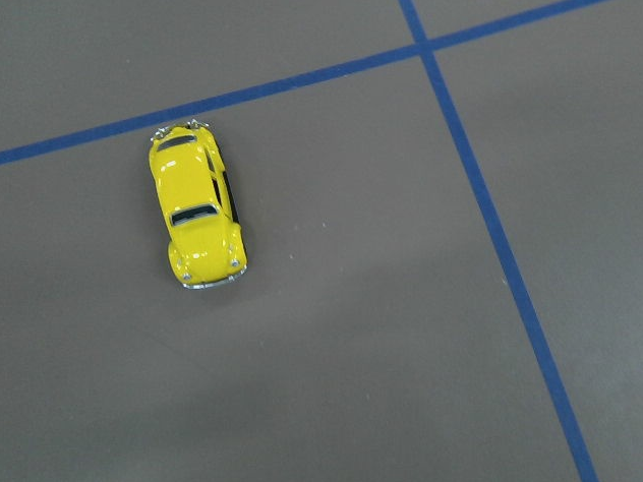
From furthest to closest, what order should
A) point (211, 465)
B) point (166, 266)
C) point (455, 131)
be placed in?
point (455, 131), point (166, 266), point (211, 465)

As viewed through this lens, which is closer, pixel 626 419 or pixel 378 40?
pixel 626 419

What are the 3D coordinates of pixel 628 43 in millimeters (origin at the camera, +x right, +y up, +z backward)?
(234, 151, -355)

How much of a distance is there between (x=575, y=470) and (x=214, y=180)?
287 mm

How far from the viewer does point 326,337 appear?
0.307 metres

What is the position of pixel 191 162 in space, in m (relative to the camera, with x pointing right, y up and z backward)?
(-0.082, 0.050, -0.296)

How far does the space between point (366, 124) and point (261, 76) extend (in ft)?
0.285

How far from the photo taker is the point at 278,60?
35.4 centimetres

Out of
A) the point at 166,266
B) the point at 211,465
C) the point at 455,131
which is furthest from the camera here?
the point at 455,131

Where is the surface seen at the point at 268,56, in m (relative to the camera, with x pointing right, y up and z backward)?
(-0.040, 0.140, -0.355)

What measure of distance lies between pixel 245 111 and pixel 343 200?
0.325ft

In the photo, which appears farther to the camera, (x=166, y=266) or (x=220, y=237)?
(x=166, y=266)

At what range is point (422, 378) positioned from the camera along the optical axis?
301mm

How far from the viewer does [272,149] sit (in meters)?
0.338

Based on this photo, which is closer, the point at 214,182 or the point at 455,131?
the point at 214,182

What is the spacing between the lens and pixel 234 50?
357mm

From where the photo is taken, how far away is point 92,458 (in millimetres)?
291

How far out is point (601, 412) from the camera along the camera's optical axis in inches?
11.64

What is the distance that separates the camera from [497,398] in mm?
298

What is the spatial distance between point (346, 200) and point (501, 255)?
0.112 meters

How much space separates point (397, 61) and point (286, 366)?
0.236 m

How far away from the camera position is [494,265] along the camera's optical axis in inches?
12.50

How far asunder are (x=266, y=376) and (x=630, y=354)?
0.776 ft
